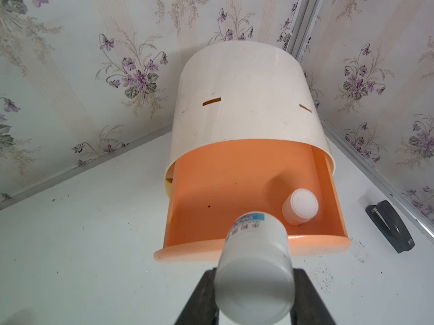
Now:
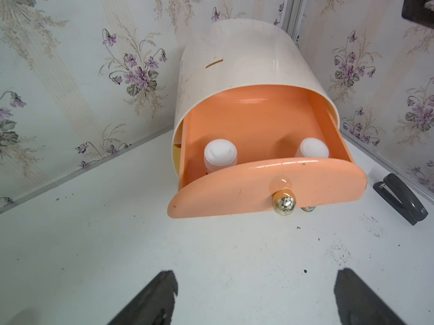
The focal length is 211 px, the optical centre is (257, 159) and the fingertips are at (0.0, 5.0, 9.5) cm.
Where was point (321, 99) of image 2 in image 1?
[318, 151]
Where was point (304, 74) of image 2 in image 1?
[303, 121]
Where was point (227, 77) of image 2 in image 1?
[222, 125]
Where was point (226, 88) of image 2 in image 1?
[220, 140]
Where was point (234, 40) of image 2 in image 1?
[235, 75]
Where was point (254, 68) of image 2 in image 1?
[251, 116]
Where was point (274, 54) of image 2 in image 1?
[274, 97]
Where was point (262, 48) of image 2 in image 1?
[262, 91]
